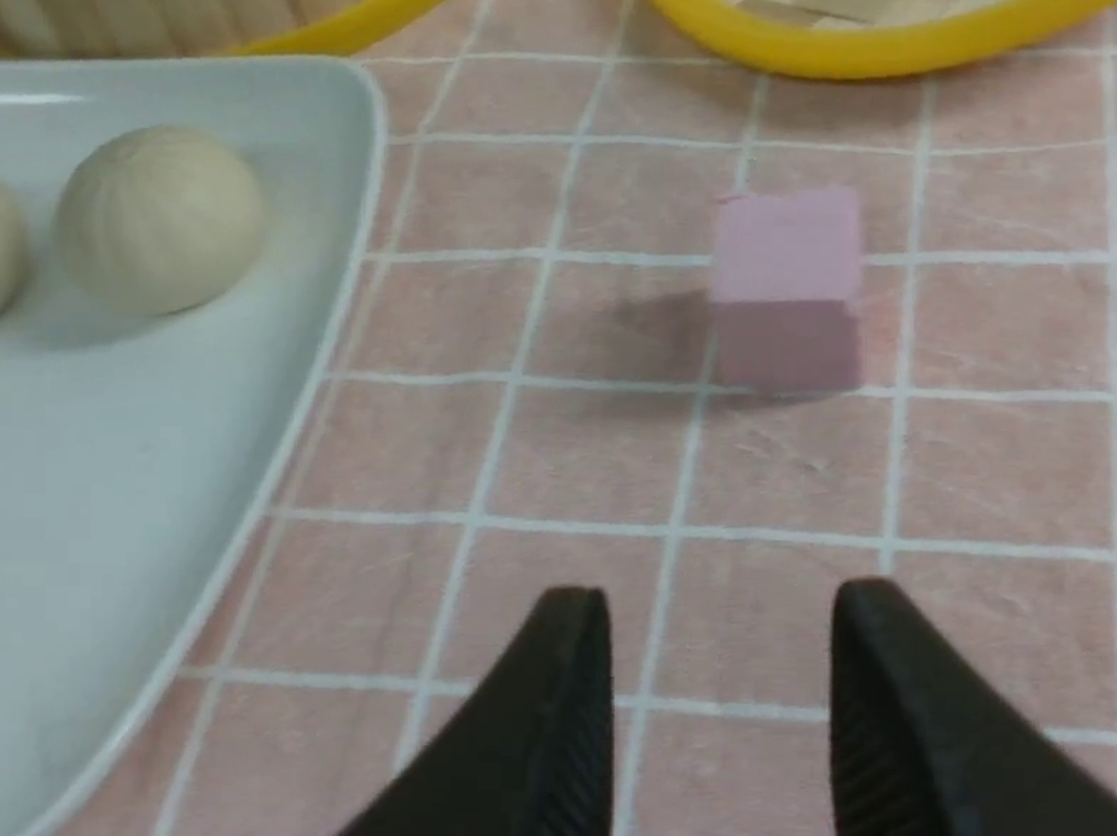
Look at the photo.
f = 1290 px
need width of the pink cube located at 786,236
No need to be exact.
3 cm
Looking at this photo, what's the depth of the pink cube located at 786,236? No need to be exact.
29 cm
Give me the longest visible dimension of the pink cube located at 786,236. No need to be exact.
5 cm
